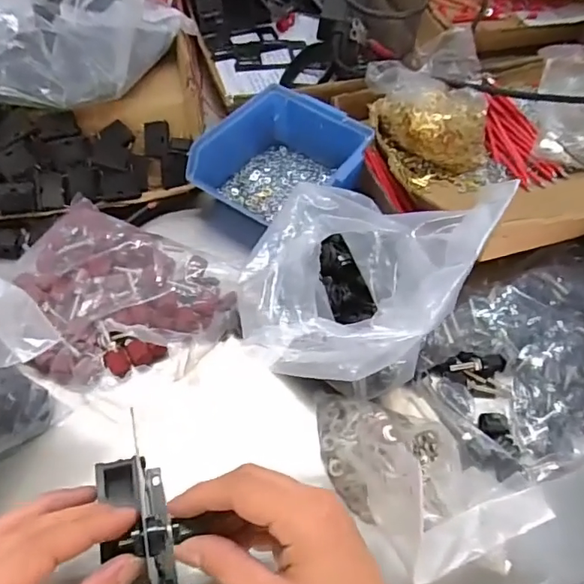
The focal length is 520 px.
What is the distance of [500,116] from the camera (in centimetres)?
55.9

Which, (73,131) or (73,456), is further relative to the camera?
(73,131)

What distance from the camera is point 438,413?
0.39 meters

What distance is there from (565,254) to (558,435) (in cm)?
17.9

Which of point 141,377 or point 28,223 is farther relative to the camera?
point 28,223

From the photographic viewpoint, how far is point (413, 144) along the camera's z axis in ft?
1.70

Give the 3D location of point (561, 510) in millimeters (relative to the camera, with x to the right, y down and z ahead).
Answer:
(190, 154, 371)

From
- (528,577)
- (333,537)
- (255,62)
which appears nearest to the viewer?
(333,537)

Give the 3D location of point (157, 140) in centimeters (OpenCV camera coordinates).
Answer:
(-12.9, -14.4, 49.7)

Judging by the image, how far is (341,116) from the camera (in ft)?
1.61

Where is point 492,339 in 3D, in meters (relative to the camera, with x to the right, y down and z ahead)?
(0.152, 0.037, 0.401)

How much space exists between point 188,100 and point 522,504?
1.433ft

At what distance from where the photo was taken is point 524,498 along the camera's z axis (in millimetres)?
303

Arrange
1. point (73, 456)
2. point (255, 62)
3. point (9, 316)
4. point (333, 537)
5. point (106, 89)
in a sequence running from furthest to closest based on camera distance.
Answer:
point (255, 62) → point (106, 89) → point (73, 456) → point (9, 316) → point (333, 537)

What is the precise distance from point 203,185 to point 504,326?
291 mm

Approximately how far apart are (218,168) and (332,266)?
17.7 centimetres

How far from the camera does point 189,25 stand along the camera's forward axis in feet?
1.84

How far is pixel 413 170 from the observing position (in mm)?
527

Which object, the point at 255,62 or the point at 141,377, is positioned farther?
the point at 255,62

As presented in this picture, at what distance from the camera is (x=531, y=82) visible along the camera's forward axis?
0.58 m

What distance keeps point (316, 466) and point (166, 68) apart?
1.385ft

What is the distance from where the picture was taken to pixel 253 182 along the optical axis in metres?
0.52

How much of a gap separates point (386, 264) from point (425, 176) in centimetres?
17.4
